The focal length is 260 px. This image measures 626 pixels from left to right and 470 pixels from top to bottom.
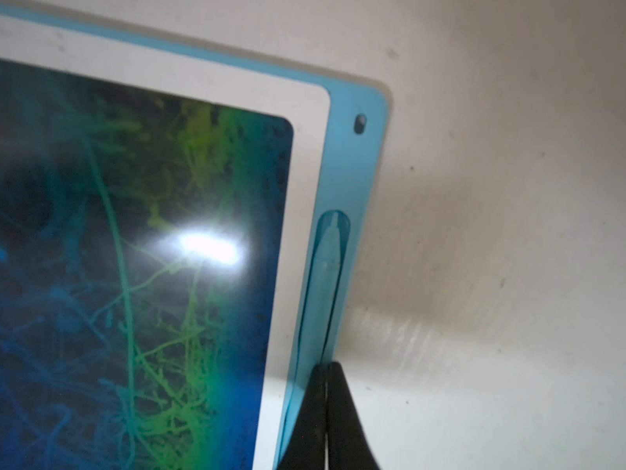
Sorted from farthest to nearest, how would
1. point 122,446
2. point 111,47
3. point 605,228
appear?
point 122,446, point 605,228, point 111,47

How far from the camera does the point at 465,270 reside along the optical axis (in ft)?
0.295

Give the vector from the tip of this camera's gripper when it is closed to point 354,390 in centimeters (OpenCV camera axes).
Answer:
(1.5, 1.2, 1.6)

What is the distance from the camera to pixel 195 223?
0.256 feet

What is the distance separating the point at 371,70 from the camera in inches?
2.73

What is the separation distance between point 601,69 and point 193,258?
0.127 metres

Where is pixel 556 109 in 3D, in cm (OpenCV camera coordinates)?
(6.9, -3.3, 7.3)

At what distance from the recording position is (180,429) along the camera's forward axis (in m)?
0.109

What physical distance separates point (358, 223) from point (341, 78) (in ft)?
0.125

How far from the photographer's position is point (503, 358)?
101 mm

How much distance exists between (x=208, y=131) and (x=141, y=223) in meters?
0.032

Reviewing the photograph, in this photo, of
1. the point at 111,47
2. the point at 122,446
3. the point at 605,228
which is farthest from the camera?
the point at 122,446

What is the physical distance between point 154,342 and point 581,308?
152mm

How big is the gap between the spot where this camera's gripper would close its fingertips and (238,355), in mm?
32

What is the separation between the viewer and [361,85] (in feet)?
0.221

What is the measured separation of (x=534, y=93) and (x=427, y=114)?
0.098 ft

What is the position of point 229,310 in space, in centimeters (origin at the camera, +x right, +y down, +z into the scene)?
(-2.9, 2.4, 9.1)

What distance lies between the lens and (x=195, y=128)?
6.9 centimetres

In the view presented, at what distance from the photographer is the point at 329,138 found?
0.234 feet

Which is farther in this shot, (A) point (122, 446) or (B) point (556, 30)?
(A) point (122, 446)

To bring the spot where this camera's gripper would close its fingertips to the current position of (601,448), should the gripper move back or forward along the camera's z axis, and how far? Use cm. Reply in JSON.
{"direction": "forward", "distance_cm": 1.9}

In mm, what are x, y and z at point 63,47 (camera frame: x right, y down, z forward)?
(-60, -42, 64)

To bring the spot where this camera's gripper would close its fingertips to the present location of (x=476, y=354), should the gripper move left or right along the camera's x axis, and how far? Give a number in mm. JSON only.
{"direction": "right", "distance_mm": 62}

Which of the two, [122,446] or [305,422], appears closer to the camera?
[305,422]

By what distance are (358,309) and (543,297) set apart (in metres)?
0.065

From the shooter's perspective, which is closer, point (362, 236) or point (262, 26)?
point (262, 26)

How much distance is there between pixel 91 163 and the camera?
71 mm
